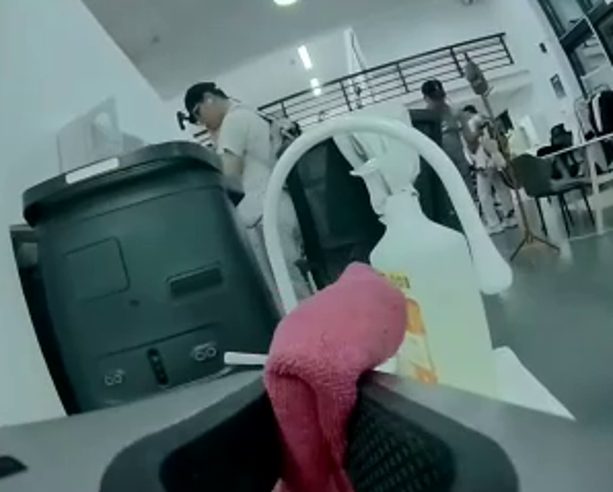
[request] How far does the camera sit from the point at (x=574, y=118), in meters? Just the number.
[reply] 4.040
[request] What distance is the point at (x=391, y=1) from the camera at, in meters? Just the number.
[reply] 5.179
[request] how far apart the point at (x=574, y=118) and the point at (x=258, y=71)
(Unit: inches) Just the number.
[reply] 238.1
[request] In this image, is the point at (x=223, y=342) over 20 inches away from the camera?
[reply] yes
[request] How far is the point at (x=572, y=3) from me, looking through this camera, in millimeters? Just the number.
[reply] 3495
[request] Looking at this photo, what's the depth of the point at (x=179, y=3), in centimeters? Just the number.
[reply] 414.2
